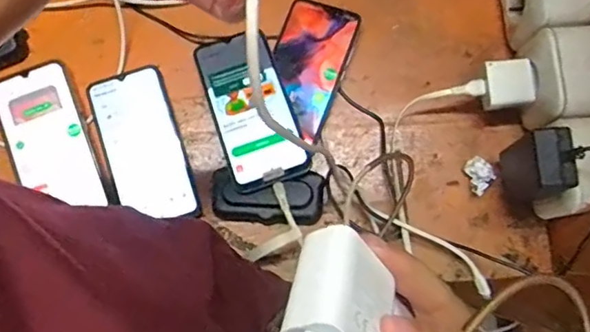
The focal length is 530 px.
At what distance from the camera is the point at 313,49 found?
536mm

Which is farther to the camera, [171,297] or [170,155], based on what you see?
[170,155]

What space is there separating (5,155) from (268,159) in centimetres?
27.0

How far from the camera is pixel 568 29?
1.533ft

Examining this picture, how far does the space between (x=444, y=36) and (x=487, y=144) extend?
0.392 feet

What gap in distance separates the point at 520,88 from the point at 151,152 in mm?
357

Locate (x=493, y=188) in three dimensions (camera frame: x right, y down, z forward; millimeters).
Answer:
(195, 22, 525)

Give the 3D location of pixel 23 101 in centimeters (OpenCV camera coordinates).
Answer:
(-27.2, -6.4, 53.5)

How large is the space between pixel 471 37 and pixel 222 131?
271 millimetres

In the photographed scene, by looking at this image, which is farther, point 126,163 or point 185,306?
point 126,163

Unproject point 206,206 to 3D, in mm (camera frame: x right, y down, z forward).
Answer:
(-87, 40, 526)

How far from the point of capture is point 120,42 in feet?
1.81

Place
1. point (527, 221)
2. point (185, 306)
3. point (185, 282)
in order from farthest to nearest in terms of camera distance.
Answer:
point (527, 221), point (185, 282), point (185, 306)

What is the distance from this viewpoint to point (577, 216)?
46.8cm

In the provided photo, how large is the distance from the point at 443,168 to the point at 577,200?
0.417 ft

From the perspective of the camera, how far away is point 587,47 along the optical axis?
18.26 inches

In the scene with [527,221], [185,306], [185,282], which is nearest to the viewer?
[185,306]

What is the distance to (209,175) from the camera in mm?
534

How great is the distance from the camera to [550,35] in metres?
0.47

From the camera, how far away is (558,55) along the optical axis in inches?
18.16

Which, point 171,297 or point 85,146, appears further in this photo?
point 85,146

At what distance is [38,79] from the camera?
21.11 inches

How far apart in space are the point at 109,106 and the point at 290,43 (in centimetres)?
19.3
